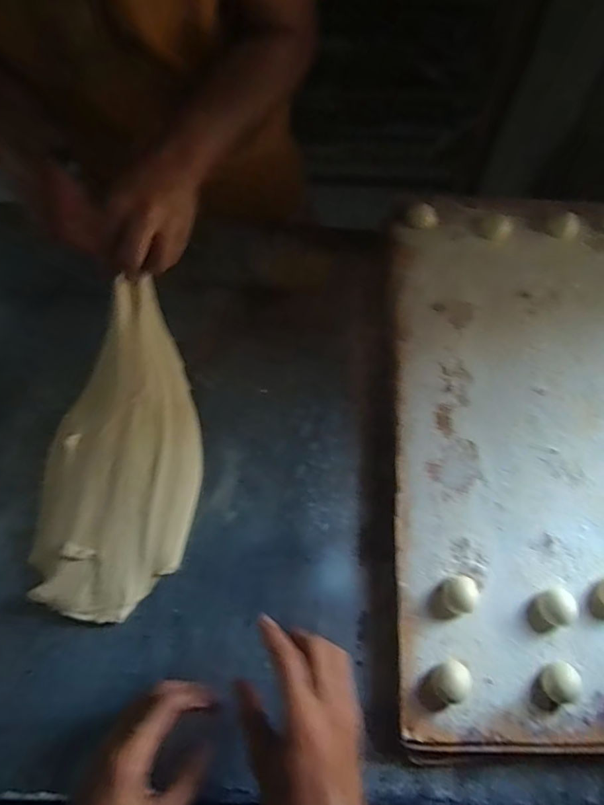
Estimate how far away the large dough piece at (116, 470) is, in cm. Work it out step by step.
Opposite edges: (150, 276), (70, 618)
Real size ≈ 35.4 cm
Size in pixels = √((150 − 70)² + (618 − 276)²) = 351 px
Focal length ≈ 470 px
Distance from the camera = focal length × real size ÷ size in pixels = 470 × 35.4 ÷ 351 = 47.4 cm
